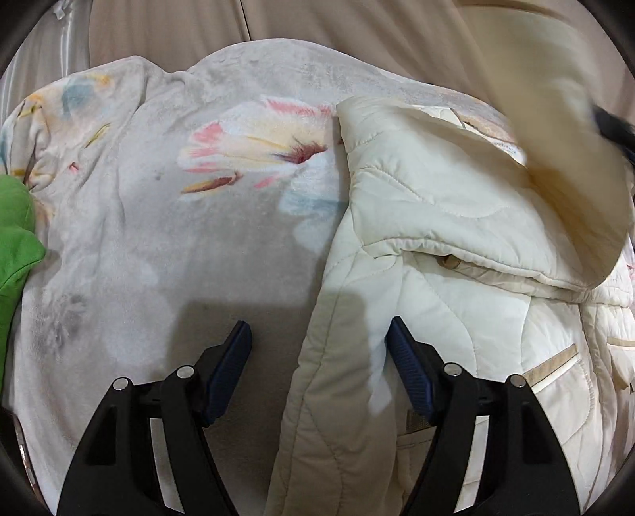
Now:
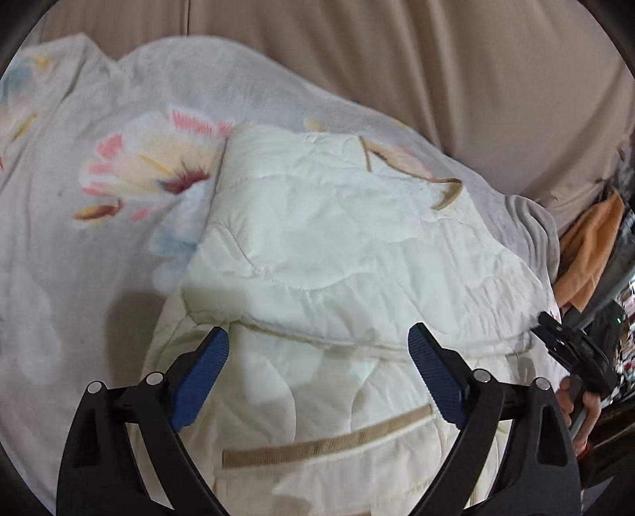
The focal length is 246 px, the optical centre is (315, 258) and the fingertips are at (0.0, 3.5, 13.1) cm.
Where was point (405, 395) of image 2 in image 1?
[558, 333]
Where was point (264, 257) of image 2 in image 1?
[427, 189]
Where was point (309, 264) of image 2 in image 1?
[465, 197]
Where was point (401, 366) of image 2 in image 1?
[548, 305]
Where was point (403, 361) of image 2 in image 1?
[549, 299]
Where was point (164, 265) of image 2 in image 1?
[304, 222]
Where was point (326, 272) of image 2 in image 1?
[481, 204]
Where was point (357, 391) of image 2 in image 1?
[522, 328]
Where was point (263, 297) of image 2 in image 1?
[442, 220]
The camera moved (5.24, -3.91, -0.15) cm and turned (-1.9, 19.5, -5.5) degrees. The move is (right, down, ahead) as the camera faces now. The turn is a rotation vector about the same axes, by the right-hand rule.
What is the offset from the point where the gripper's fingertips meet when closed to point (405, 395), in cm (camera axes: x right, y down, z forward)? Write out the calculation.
Match in image 1: (558, 333)
Lens distortion: too large to triangulate
Depth by eye ≈ 14.8 cm
Right of the camera ≈ 6.5 cm
Down from the camera ≈ 9.9 cm
Offset = (right, down, depth) - fingertips = (6.5, 9.9, 14.8) - (0.0, 3.5, 13.1) = (6.5, 6.4, 1.7) cm
Between the fingers? no
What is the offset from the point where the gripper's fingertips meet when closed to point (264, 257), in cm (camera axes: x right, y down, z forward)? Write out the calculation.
Match in image 1: (427, 189)
Lens distortion: too large to triangulate
Depth by eye ≈ 15.1 cm
Right of the camera = (x - centre x) × depth / focal length = (264 - 315) × 15.1 / 246 = -3.1 cm
Down from the camera = (y - centre y) × depth / focal length = (257 - 258) × 15.1 / 246 = -0.1 cm
Offset = (right, down, depth) - fingertips = (-3.1, -0.1, 15.1) - (0.0, 3.5, 13.1) = (-3.1, -3.6, 2.0) cm
Between the fingers? no
